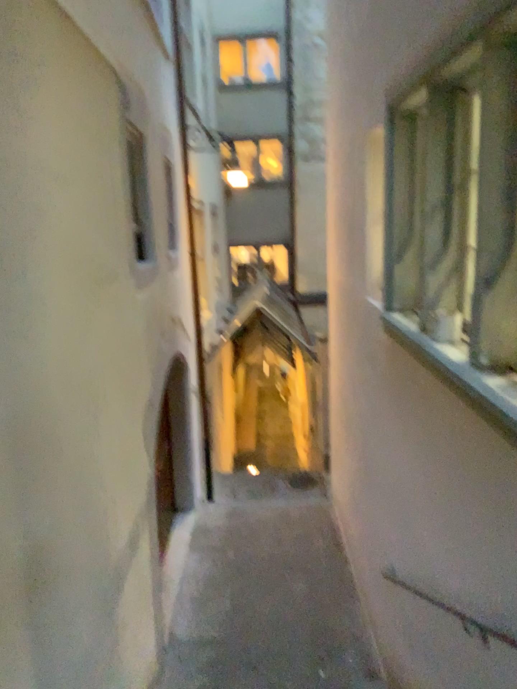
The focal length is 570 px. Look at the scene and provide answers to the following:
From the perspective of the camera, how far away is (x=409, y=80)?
2.88 m

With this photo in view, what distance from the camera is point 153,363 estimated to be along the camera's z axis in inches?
182

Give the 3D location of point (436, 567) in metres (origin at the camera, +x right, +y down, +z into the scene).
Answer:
(0.83, 1.07, 2.62)

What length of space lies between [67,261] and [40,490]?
3.17 ft

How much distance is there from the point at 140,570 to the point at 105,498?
1.22 metres

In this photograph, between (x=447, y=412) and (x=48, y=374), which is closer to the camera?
(x=48, y=374)

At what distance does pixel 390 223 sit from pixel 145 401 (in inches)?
85.2

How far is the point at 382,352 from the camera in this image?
141 inches

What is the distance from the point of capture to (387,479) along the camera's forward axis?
3.59m

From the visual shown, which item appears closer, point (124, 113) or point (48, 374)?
point (48, 374)

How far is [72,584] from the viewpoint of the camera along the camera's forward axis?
2.37 m

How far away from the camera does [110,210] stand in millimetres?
3295

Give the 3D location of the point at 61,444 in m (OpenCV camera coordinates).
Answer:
(-0.79, 0.43, 2.30)

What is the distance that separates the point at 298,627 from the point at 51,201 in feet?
13.3

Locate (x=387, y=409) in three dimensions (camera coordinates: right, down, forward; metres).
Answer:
(0.81, 0.45, 3.52)

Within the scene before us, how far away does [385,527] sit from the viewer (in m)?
3.69

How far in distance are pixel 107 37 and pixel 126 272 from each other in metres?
1.36

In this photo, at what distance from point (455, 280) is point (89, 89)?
6.74 feet

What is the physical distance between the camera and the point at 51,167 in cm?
228

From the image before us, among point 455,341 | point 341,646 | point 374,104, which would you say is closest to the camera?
point 455,341

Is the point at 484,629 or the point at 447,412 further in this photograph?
the point at 447,412

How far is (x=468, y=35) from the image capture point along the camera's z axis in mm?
2170

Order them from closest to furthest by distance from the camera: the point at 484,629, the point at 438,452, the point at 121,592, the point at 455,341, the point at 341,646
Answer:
1. the point at 484,629
2. the point at 455,341
3. the point at 438,452
4. the point at 121,592
5. the point at 341,646
